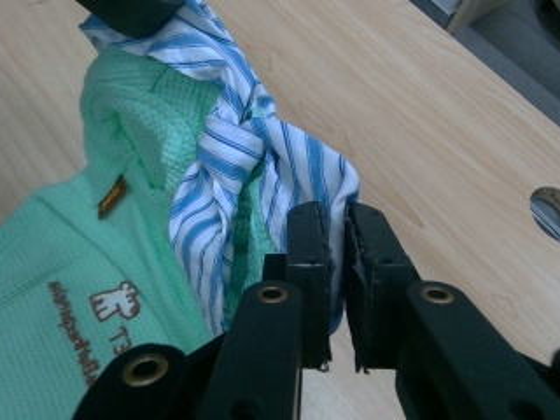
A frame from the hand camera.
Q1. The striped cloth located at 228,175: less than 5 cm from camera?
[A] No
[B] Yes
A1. [A] No

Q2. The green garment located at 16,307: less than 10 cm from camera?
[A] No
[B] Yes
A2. [A] No

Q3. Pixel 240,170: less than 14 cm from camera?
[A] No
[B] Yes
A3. [B] Yes

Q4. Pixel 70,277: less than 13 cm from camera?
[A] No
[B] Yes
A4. [A] No

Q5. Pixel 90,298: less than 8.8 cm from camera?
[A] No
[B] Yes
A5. [A] No

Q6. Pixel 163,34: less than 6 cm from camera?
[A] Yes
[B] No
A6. [B] No

